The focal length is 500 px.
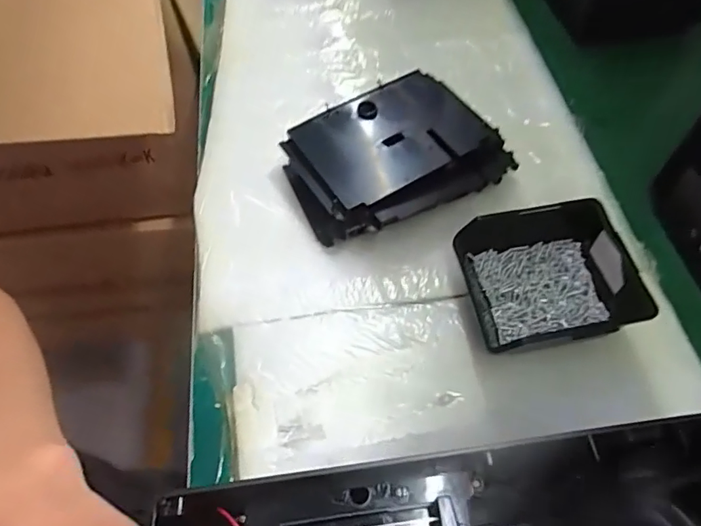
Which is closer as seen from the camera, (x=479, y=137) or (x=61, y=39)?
(x=479, y=137)

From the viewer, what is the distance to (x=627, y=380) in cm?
41.1

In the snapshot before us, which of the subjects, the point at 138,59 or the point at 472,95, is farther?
the point at 138,59

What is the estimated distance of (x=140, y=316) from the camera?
43.44 inches

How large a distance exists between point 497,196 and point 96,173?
0.623 m

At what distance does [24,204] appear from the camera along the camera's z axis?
2.767 ft

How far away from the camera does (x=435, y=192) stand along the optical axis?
486 mm

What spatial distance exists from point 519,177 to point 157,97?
0.507 meters

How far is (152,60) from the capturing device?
0.688 m

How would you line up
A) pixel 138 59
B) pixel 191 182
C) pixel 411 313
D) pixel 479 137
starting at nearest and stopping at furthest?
pixel 411 313 → pixel 479 137 → pixel 138 59 → pixel 191 182

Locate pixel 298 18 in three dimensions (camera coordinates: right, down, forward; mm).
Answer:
(-68, -329, 688)

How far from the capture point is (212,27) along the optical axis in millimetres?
728

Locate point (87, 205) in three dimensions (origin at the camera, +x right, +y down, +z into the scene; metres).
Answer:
(-0.429, -0.094, 0.859)

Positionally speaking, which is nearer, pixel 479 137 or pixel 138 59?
pixel 479 137

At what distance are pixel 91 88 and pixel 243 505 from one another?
2.175 feet

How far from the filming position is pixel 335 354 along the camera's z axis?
1.423 feet

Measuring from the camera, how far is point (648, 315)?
36.9 centimetres

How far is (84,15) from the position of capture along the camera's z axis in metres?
0.675

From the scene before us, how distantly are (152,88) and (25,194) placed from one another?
0.970 ft

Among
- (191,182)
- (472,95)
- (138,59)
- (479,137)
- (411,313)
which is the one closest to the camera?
(411,313)

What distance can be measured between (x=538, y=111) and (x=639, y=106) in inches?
20.57

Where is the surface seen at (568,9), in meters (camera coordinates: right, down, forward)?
(0.345, -0.400, 0.774)

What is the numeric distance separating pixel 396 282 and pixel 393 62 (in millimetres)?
340
